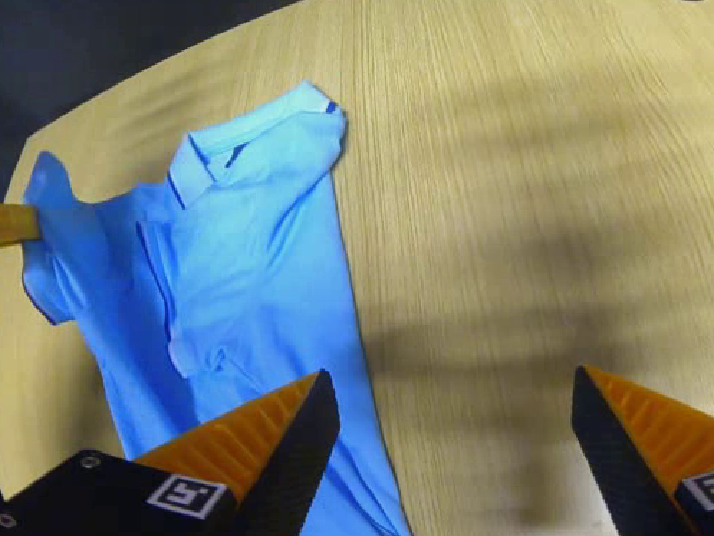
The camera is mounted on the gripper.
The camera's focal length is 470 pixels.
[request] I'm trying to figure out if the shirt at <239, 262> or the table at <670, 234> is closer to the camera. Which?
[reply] The table.
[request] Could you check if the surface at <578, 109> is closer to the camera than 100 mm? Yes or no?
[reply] No.
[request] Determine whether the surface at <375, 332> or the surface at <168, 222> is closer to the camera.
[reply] The surface at <375, 332>.
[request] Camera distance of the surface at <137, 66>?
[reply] About 534 mm.
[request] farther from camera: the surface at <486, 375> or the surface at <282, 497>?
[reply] The surface at <486, 375>.
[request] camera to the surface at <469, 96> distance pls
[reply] About 312 mm.
